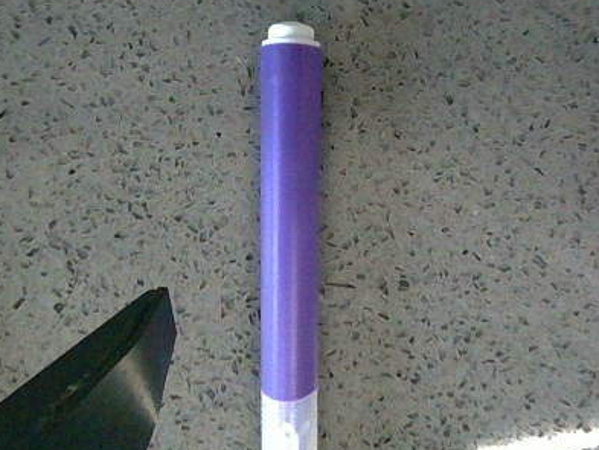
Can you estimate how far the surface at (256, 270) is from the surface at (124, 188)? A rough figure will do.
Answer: ~4 centimetres
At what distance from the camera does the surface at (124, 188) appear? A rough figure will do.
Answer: ~17 centimetres
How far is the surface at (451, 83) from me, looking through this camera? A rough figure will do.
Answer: ~16 centimetres
